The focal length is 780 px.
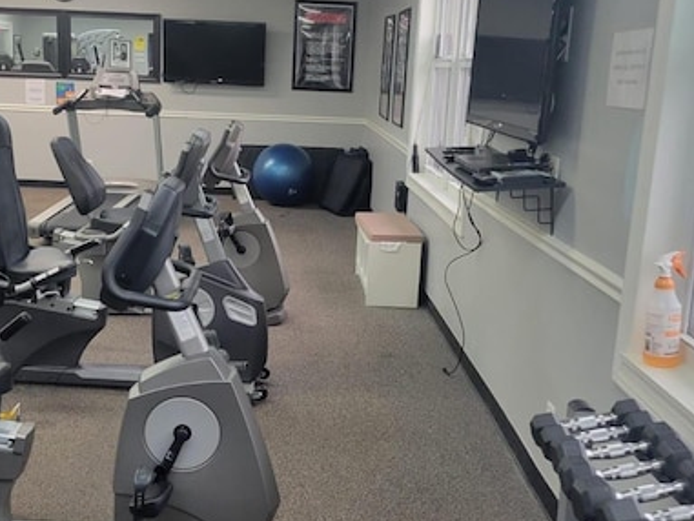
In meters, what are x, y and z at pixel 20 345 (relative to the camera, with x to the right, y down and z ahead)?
(-1.48, 0.38, 3.49)

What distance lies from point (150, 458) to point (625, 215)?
5.00 ft

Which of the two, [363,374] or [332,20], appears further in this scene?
[332,20]

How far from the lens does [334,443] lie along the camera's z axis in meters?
3.22

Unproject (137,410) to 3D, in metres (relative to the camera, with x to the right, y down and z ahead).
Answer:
(-0.60, 0.43, 2.22)

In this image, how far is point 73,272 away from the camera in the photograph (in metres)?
3.43

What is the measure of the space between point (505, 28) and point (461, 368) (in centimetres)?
174

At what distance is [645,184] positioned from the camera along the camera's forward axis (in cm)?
209

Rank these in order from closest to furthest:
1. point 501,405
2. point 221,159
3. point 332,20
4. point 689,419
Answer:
point 689,419
point 501,405
point 221,159
point 332,20

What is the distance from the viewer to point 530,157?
2972 millimetres

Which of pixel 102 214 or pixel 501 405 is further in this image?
pixel 102 214

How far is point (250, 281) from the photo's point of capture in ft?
14.9

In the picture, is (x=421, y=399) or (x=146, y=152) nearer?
(x=421, y=399)

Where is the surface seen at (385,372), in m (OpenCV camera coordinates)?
(0.19, 0.56, 3.99)

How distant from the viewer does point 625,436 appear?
5.39 feet

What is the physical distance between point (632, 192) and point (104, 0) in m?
7.19

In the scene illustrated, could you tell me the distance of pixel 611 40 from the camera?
2.40 metres

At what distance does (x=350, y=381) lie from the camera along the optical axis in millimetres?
3851

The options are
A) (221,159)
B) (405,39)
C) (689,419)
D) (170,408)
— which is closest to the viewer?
(689,419)

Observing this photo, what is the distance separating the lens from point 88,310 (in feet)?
11.0

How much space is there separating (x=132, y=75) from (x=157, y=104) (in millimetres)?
437

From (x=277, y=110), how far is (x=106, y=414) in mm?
5701

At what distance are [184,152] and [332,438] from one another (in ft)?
4.46
